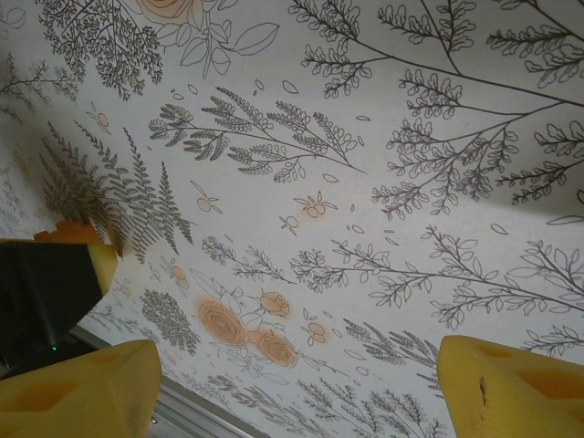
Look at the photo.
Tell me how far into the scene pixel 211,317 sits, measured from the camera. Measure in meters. Roughly 0.235 meters.
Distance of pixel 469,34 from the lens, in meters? Roughly 0.096 meters.
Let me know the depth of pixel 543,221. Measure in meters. Roughly 0.109 meters.
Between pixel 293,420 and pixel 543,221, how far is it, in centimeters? Roughly 21.3 centimeters.
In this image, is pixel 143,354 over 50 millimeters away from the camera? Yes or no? Yes.
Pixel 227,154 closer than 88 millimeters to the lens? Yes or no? No.
